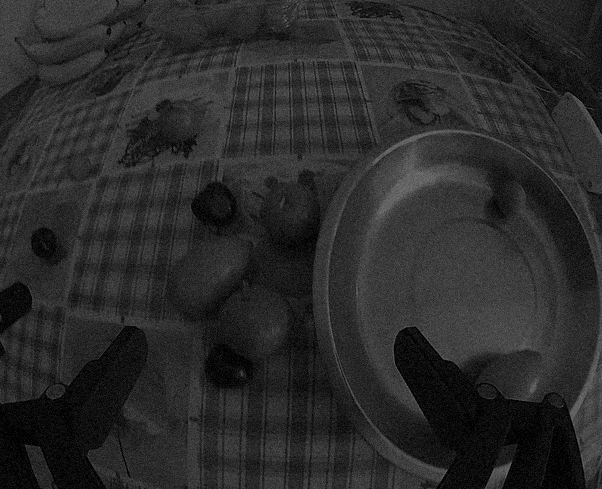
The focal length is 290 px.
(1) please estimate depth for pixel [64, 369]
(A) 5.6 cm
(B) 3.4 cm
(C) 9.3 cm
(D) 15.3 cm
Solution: D
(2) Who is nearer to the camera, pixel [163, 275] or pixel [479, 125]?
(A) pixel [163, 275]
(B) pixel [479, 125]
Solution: A
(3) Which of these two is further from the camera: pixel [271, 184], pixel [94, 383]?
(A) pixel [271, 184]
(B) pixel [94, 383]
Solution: A
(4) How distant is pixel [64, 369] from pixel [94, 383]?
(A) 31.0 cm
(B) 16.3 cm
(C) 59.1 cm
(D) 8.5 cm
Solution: B
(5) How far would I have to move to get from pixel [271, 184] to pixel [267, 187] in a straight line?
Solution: 0.3 cm
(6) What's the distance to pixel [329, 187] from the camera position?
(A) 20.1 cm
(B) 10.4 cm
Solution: A
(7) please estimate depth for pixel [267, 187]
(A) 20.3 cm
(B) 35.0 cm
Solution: A
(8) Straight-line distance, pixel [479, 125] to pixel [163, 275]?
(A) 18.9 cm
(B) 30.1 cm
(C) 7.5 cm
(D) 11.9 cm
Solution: B
